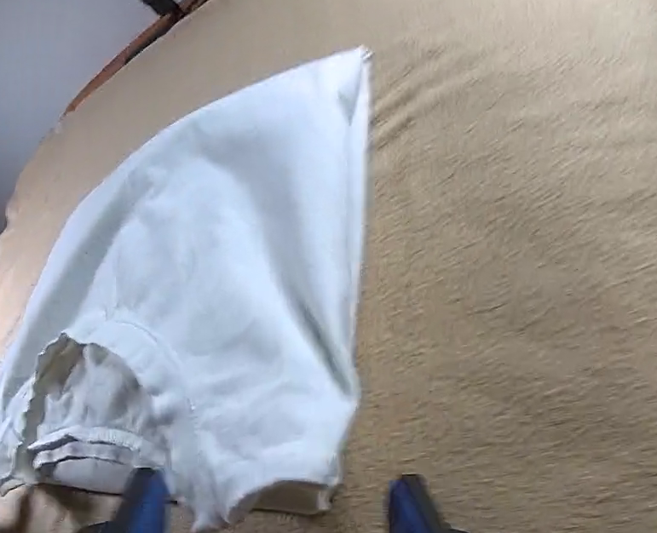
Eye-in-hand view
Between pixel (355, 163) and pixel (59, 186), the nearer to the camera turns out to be pixel (355, 163).
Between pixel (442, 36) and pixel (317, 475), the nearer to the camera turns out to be pixel (317, 475).
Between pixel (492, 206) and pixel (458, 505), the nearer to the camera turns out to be pixel (458, 505).
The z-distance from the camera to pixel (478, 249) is 16 cm.
